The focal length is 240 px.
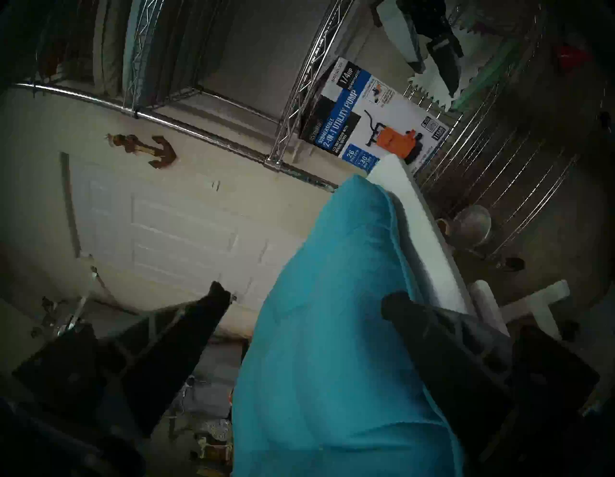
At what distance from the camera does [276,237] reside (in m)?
1.384

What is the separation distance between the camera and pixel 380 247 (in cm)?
24.9

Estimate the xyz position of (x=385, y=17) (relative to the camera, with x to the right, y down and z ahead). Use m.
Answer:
(0.081, -0.227, 0.201)

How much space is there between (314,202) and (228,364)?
4.303 ft

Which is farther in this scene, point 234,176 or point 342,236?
point 234,176

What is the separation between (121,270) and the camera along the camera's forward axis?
1513 mm

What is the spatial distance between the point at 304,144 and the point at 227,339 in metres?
1.714

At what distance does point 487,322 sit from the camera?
229mm

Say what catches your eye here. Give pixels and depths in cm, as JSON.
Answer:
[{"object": "cushion", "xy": [333, 333], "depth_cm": 19.4}]

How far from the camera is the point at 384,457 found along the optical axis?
117 mm

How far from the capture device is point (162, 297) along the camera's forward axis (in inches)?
65.73

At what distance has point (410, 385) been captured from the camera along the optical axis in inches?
5.61

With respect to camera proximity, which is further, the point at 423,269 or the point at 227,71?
the point at 227,71

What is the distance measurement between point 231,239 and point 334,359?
51.17 inches

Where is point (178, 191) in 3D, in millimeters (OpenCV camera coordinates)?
(-654, -233, 1148)

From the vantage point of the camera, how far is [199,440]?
1.358 m

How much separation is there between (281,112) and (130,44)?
25.95 inches

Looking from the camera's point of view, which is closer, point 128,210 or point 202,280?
point 128,210
